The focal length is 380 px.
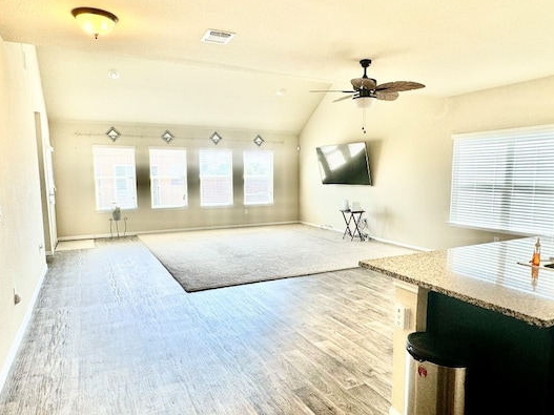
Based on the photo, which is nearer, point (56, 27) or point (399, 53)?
point (56, 27)

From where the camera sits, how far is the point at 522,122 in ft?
16.9

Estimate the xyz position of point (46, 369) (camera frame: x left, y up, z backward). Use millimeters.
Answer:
(1660, -1170, -2693)

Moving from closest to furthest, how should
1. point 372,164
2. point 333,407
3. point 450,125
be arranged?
point 333,407 < point 450,125 < point 372,164

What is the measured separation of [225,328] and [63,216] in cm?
633

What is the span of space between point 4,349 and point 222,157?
291 inches

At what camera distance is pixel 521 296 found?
149 cm

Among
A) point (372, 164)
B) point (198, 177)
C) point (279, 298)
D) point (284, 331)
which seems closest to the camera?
point (284, 331)

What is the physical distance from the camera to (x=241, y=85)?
25.7 ft

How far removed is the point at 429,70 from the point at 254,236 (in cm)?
494

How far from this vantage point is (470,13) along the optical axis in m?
2.87

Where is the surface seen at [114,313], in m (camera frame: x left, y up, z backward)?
(1.65, -1.08, -3.79)

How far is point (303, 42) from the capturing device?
3543 millimetres

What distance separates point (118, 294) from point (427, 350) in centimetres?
377

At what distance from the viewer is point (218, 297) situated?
421cm

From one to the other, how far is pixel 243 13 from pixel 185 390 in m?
2.72

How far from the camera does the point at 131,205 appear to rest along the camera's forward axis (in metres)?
8.78

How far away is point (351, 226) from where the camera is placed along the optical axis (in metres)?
8.46

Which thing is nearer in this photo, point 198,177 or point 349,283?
point 349,283

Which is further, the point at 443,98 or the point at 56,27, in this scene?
the point at 443,98

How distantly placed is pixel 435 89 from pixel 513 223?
2249mm

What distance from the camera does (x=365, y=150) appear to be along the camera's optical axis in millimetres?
7726

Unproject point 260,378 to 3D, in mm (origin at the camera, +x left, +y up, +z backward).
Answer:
(115, -1174, -2525)
